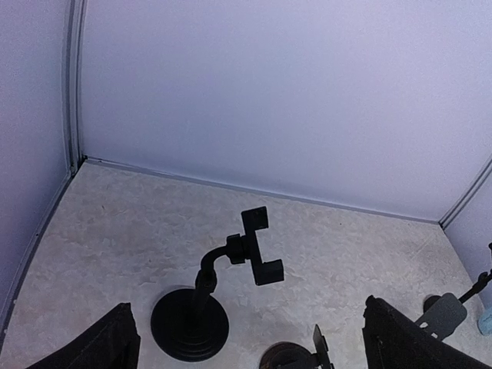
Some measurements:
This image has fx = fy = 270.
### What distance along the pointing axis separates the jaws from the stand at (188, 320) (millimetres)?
Approximately 156 millimetres

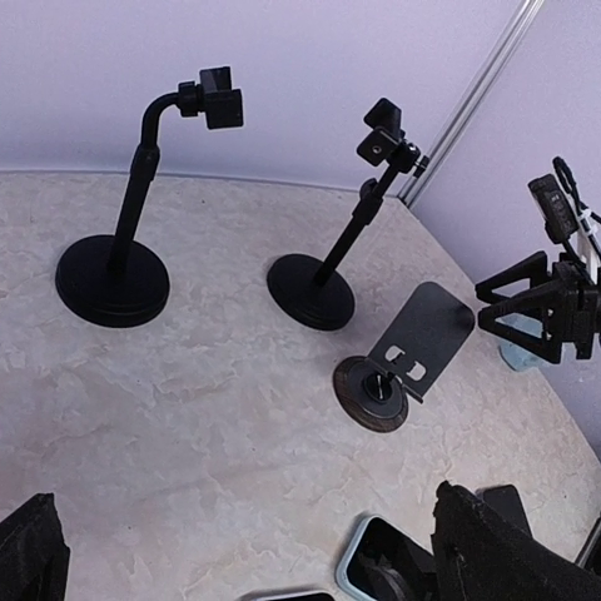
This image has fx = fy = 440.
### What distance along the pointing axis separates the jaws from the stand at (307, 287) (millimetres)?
Approximately 402 millimetres

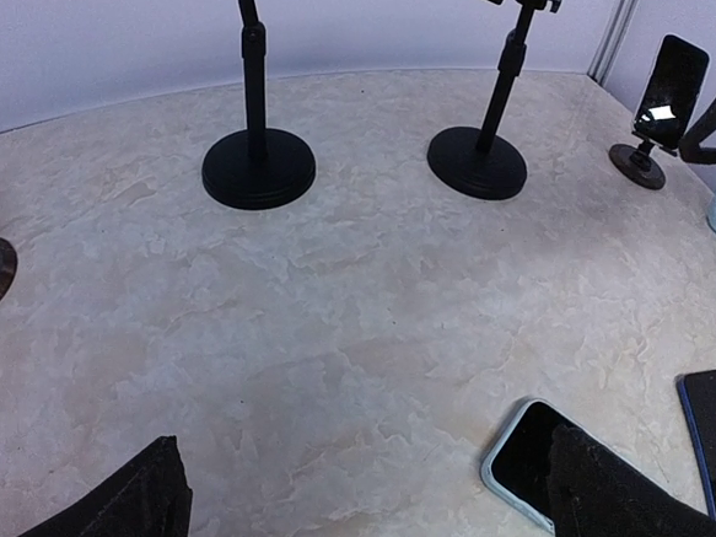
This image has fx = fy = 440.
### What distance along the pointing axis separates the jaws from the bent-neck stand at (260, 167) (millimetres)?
Approximately 328 millimetres

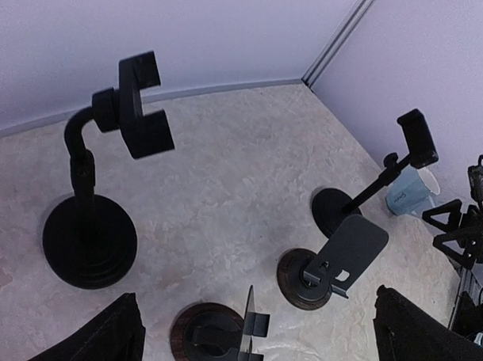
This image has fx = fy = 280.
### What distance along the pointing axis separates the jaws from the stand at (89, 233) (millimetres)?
Approximately 135 millimetres

